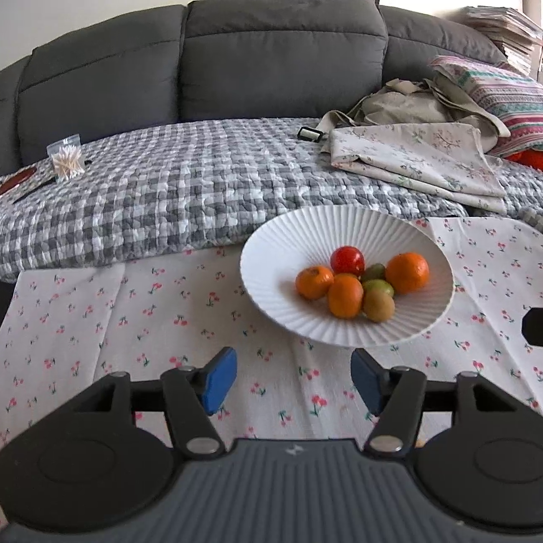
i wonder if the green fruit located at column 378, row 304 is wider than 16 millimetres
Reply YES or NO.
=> YES
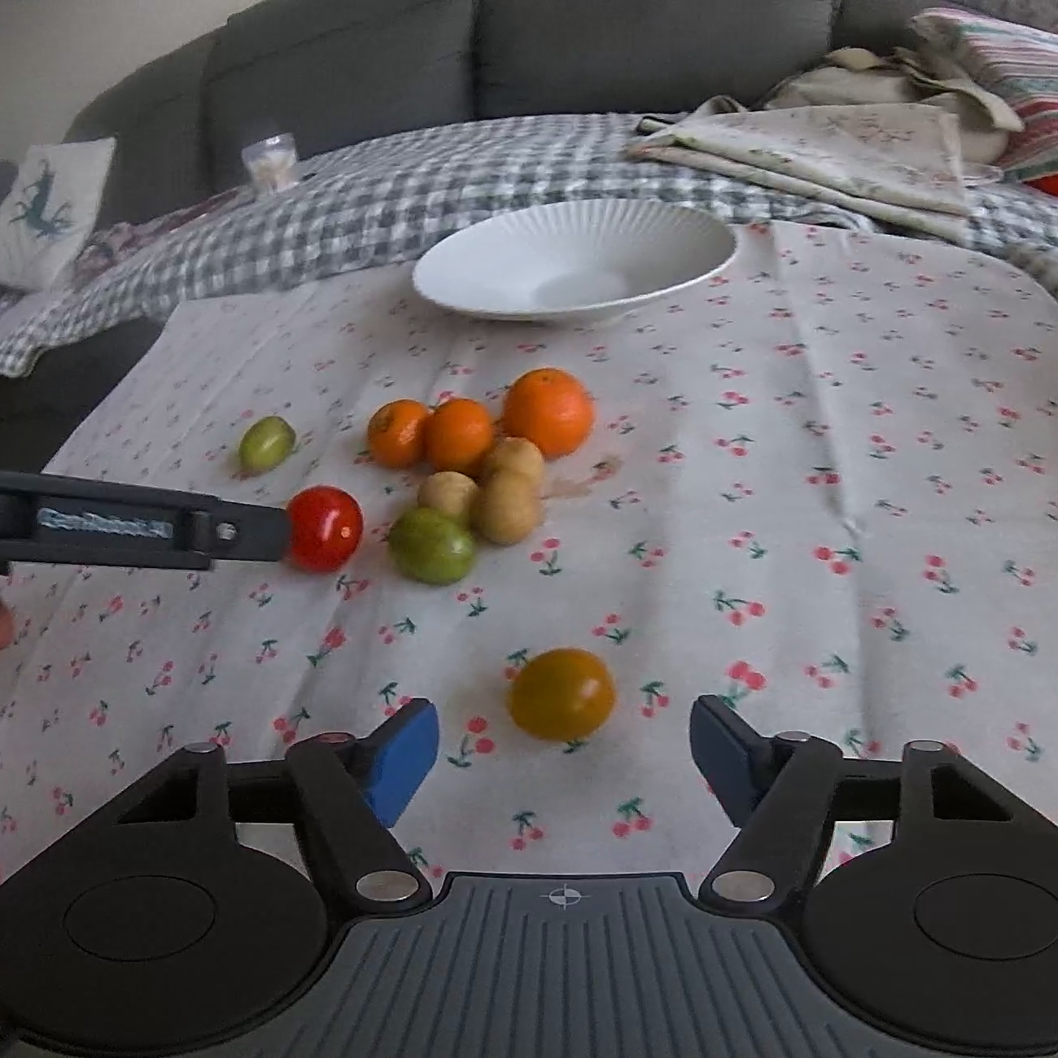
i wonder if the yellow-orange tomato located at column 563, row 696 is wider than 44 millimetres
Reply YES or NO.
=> NO
